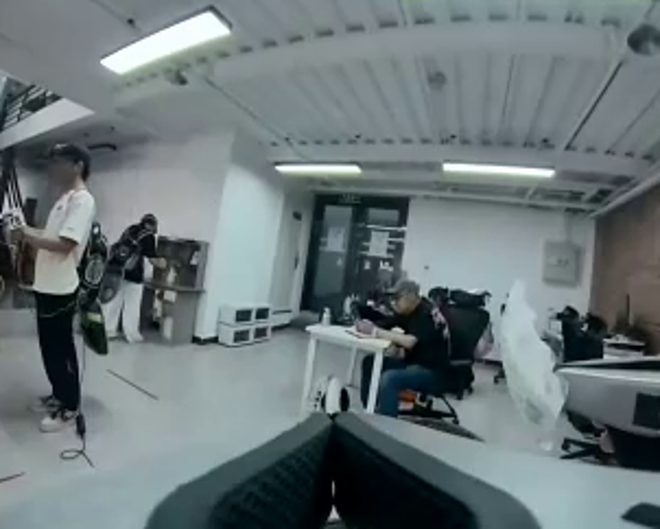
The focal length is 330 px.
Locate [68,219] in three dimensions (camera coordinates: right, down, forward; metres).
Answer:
(-1.381, -0.227, 1.465)

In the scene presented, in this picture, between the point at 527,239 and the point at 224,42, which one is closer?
the point at 224,42

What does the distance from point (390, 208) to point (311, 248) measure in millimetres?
1406

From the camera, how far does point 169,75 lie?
7.500ft

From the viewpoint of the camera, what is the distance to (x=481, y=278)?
14.743 ft

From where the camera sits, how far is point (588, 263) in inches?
159.44

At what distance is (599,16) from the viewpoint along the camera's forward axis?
4.461 ft

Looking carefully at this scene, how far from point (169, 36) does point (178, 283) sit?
3031 mm

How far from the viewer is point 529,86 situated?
2.29 meters

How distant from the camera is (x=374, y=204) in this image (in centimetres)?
494.2

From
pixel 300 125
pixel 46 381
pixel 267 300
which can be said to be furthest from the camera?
pixel 267 300

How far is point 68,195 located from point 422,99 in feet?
9.62

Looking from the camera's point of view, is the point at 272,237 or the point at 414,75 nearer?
the point at 414,75

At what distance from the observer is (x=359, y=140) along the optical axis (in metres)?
4.05

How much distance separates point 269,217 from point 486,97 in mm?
3402

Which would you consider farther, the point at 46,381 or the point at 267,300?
the point at 267,300

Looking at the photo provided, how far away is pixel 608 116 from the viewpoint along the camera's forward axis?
2.35m

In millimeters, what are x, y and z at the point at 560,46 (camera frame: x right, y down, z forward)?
(1421, -1324, 1546)

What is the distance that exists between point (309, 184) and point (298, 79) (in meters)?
2.48

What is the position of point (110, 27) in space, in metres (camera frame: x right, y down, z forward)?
(-1.786, -1.915, 2.007)

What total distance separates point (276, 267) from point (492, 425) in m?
3.74

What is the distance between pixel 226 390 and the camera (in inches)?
109.07

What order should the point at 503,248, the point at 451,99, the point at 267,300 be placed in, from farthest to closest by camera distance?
the point at 267,300 > the point at 503,248 > the point at 451,99
